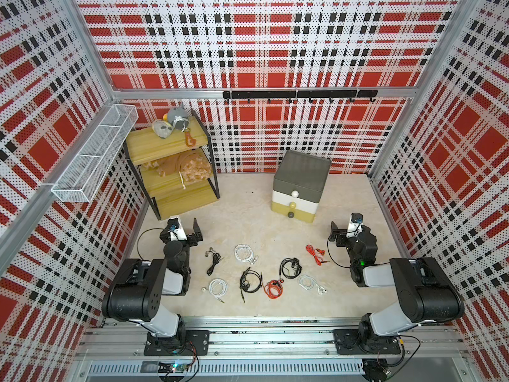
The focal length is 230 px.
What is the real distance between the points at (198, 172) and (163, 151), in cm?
14.4
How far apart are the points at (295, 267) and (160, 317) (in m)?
0.524
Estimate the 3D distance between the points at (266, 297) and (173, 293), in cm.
34.8
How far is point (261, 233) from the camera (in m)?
1.015
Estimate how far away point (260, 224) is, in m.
1.063
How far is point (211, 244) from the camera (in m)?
0.985
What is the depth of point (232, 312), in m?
0.820
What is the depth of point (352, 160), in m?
1.225
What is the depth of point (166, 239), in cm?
80.5
